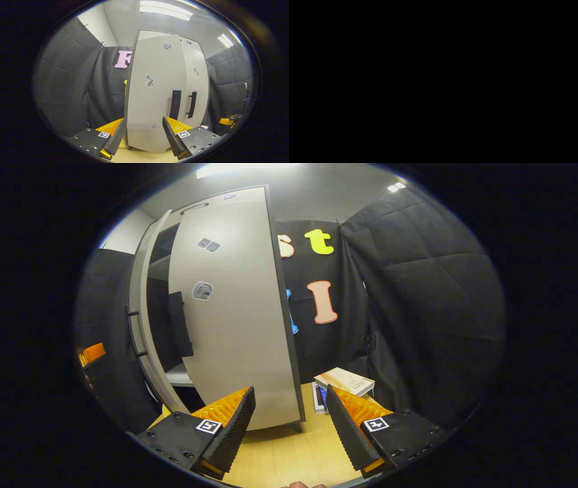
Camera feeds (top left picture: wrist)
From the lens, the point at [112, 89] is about 894 millimetres away.
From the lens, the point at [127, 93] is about 350 millimetres away.
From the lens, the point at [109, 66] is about 965 millimetres away.
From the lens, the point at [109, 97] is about 853 millimetres away.
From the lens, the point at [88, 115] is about 656 millimetres away.
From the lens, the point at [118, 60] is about 1010 millimetres away.
